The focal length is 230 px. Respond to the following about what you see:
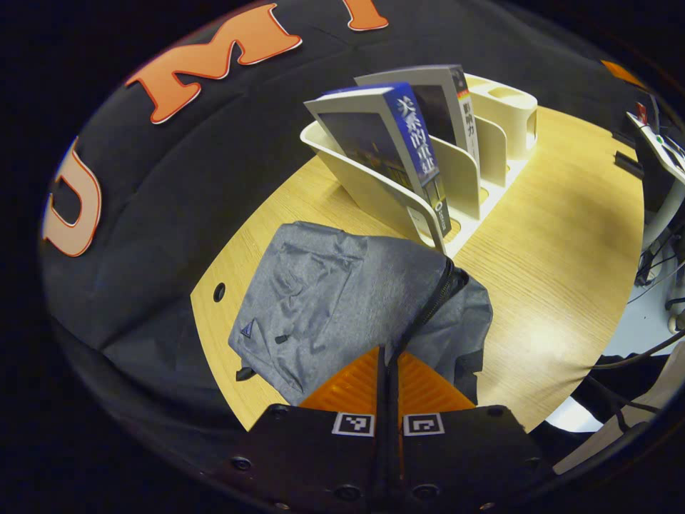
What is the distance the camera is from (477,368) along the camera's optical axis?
20.8cm

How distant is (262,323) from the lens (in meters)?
0.366

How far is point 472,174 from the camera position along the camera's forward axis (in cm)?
21.8

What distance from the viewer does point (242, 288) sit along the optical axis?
50.8cm

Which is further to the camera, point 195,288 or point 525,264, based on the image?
point 195,288

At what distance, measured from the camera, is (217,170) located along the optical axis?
0.472m

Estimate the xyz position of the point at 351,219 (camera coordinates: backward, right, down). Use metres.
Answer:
(-0.435, 0.016, -0.082)

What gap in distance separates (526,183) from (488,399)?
1.288ft

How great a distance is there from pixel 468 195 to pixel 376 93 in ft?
0.661

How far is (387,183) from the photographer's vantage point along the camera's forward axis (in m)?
0.209

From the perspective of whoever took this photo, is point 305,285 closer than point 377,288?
No

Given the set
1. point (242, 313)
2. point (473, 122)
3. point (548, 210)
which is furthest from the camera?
point (242, 313)

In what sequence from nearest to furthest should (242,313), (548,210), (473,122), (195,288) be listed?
(473,122), (548,210), (242,313), (195,288)

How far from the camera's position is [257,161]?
533 millimetres

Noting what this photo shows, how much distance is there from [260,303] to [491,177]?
1.578ft

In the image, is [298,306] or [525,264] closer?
[525,264]

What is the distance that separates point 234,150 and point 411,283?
0.530 metres

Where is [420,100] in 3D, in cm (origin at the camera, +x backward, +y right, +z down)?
(-20.8, 8.4, -22.3)

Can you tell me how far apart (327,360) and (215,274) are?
49.4 cm

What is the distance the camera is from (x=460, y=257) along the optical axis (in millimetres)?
291

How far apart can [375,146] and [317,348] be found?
1.002 ft

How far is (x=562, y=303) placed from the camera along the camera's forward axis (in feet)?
0.610

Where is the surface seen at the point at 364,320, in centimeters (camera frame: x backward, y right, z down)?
(-29.1, 2.8, 9.6)
